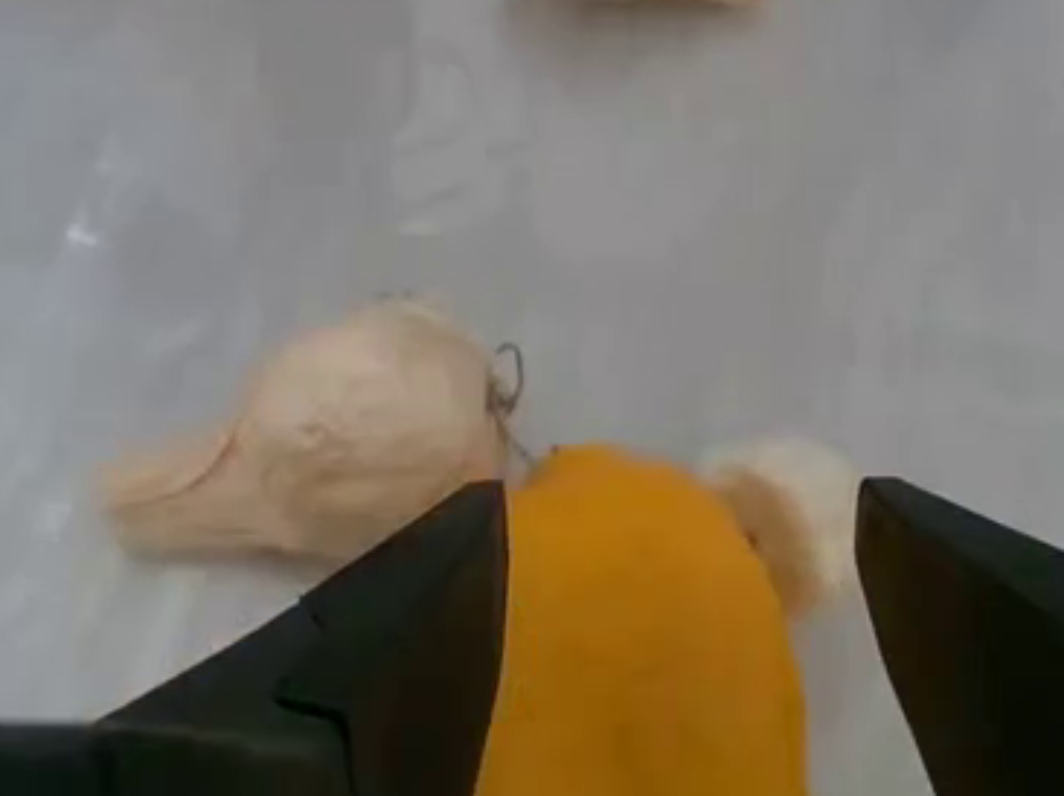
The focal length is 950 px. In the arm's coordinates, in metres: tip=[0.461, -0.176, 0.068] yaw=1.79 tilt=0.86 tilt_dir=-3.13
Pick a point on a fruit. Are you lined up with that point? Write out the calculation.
Fruit: at (641, 698)
Going straight down, the gripper lands at: (603, 611)
Gap right in the picture ≈ 0.007 m
Gap up in the picture ≈ -0.012 m
Picture right, in the arm's axes = (cos(yaw), sin(yaw)) = (cos(1.79), sin(1.79)) = (-0.217, 0.976)
Picture up, in the arm's axes = (-sin(yaw), cos(yaw)) = (-0.976, -0.217)
Move = gap right * picture right + gap up * picture up = 0.007 * (-0.217, 0.976) + (-0.012) * (-0.976, -0.217) = (0.010, 0.009) m
Target = tip + move = (0.461, -0.176) + (0.010, 0.009) = (0.471, -0.167) m
Distance to move = sqrt(0.010^2 + 0.009^2) = 0.013 m
Lined up (within 0.02 m)? 0.013 < 0.02, so yes
